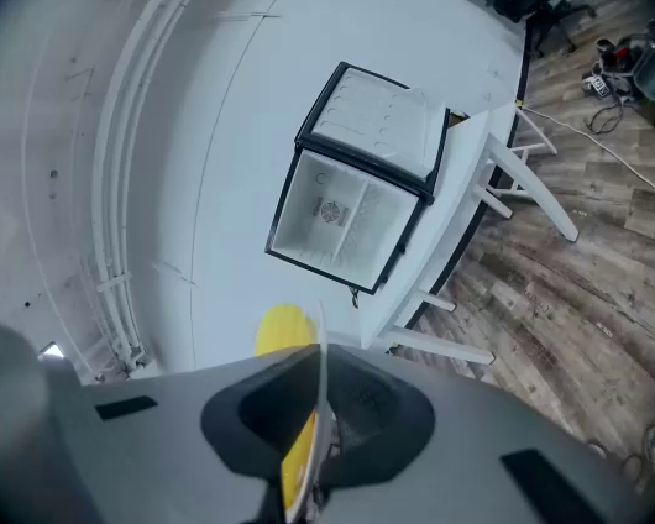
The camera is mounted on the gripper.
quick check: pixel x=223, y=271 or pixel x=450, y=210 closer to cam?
Pixel x=450, y=210 sits closer.

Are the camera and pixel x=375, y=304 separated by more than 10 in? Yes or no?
yes

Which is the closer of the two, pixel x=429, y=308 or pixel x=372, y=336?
Pixel x=372, y=336 is closer.

